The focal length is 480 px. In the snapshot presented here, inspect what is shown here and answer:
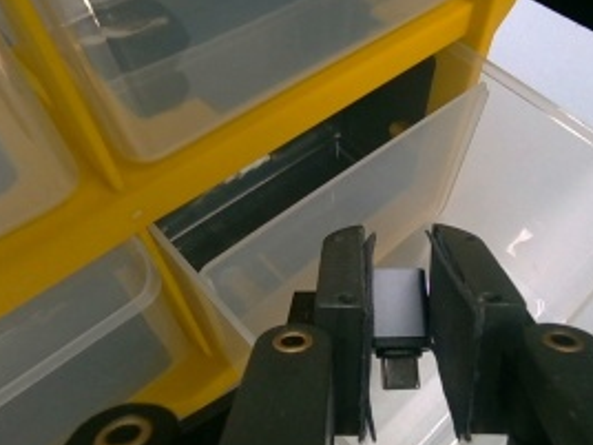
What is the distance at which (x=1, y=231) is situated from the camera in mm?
100

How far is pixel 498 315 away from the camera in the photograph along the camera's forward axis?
70 millimetres

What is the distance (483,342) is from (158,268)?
8.6cm

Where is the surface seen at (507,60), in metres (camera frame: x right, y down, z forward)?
(0.147, -0.113, 0.324)

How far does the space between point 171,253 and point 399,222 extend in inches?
4.06

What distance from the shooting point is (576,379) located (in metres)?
0.06

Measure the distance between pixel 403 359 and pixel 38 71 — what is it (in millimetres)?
80

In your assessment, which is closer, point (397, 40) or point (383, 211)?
point (397, 40)

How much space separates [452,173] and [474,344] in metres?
0.13

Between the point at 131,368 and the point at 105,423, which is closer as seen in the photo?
the point at 105,423

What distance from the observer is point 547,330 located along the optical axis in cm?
6.8

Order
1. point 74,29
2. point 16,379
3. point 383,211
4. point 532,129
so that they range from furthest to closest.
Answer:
1. point 383,211
2. point 532,129
3. point 16,379
4. point 74,29

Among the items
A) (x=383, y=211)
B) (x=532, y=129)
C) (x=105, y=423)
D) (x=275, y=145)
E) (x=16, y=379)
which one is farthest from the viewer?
(x=383, y=211)

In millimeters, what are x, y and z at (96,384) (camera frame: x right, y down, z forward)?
(-63, 51, 157)

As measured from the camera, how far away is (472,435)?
7.5 cm

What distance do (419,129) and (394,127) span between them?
6.3 centimetres

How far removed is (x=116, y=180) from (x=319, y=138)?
0.15m

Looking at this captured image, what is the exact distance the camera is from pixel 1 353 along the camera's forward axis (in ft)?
0.35

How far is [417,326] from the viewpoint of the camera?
88 millimetres

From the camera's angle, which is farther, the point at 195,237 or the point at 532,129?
the point at 195,237

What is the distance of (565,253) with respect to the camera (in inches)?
8.99

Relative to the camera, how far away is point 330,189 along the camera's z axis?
5.33 inches

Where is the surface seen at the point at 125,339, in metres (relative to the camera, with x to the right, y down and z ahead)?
(-0.052, 0.036, 0.151)
